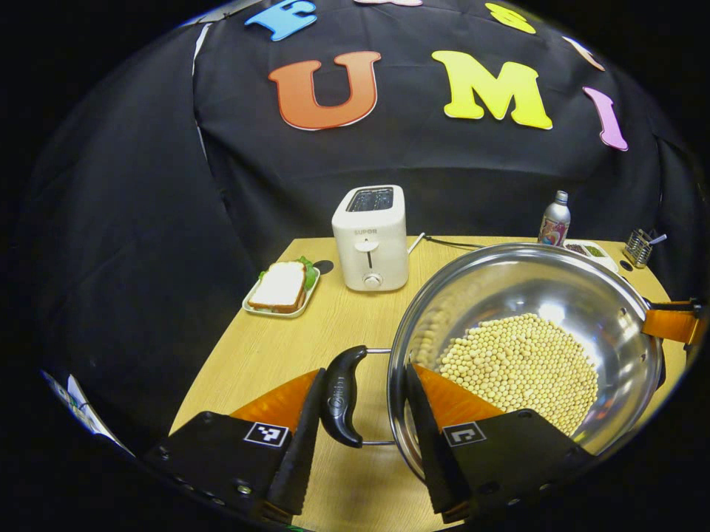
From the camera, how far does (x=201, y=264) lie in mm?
618

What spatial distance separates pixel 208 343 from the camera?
0.657 metres

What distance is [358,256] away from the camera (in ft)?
1.233

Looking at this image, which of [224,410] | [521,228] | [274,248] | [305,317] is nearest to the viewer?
[224,410]

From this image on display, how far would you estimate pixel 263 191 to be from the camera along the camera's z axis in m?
0.632

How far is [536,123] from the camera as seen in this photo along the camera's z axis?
1.297 ft

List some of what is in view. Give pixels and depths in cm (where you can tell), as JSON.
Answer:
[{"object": "wooden table", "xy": [255, 347], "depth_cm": 35.0}, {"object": "round stainless-steel pot", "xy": [529, 347]}]

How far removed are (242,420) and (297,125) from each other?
0.680 meters

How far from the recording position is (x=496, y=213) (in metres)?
0.583

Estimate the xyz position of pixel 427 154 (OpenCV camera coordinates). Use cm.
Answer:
(18.3, -33.5, 53.5)

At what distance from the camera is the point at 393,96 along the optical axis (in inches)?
17.93

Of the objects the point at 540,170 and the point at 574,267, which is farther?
the point at 540,170

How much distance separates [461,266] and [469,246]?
0.340 meters

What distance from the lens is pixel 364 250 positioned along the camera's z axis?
13.92 inches

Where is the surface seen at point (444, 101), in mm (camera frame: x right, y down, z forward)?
(220, -492, 441)

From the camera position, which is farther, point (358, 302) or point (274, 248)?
point (274, 248)

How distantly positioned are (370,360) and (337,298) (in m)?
0.152
